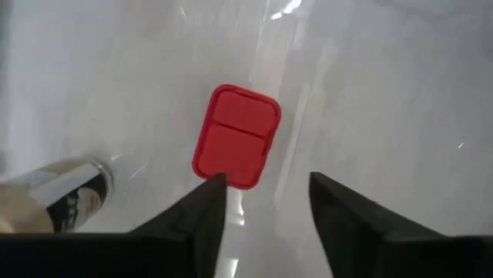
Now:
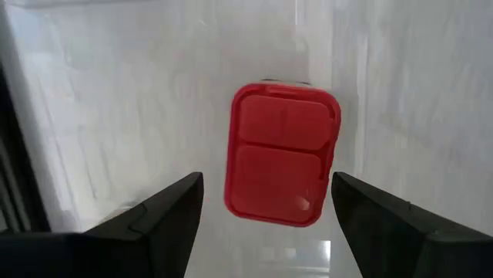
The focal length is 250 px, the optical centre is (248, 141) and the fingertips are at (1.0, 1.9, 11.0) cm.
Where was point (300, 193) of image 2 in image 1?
[248, 164]
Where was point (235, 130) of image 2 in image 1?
[211, 114]
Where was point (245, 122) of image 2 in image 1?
[219, 109]
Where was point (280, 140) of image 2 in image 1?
[240, 125]
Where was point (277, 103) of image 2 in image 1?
[243, 99]
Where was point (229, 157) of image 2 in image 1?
[203, 132]
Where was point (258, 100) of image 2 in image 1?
[230, 95]
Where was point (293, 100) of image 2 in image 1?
[252, 99]
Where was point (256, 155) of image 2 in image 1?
[222, 133]
